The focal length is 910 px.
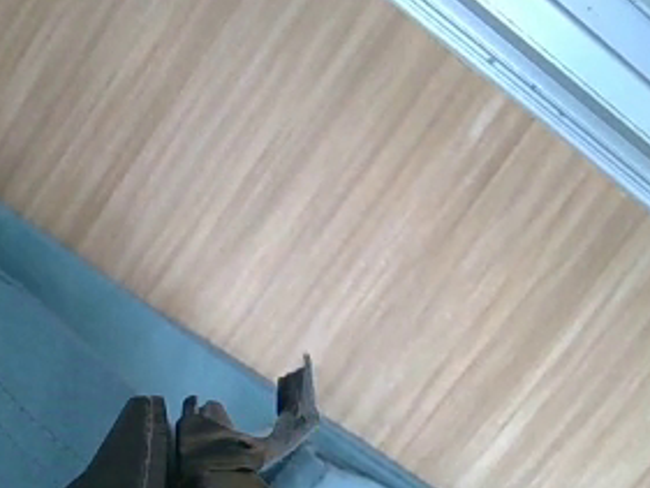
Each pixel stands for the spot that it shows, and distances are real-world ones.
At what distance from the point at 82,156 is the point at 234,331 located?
0.047 metres

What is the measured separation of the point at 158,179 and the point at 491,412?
9.2cm

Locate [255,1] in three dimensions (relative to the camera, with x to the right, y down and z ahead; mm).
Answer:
(-13, -44, 170)

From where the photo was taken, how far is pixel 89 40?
16.3 cm

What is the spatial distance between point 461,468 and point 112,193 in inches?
4.00

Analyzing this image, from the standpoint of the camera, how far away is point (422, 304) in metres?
0.195

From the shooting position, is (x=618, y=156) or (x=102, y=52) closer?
(x=102, y=52)

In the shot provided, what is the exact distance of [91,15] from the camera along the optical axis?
16.2 centimetres

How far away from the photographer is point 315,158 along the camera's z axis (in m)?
0.181

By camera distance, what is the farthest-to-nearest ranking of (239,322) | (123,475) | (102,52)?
(239,322) → (102,52) → (123,475)

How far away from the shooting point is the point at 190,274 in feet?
0.586

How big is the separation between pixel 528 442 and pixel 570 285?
0.038 metres

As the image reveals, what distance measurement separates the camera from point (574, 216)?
0.201 m

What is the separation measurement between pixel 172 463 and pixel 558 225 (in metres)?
0.115

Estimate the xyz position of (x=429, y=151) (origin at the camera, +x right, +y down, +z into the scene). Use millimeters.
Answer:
(20, -18, 188)

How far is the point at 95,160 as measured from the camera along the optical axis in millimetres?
168

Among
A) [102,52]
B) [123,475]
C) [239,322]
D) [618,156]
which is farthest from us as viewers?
[618,156]

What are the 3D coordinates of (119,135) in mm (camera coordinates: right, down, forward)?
(-39, -20, 168)

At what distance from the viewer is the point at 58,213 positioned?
0.552 feet

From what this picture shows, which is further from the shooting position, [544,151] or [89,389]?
[544,151]

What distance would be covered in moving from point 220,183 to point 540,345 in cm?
8.1

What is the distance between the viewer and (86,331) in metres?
0.172
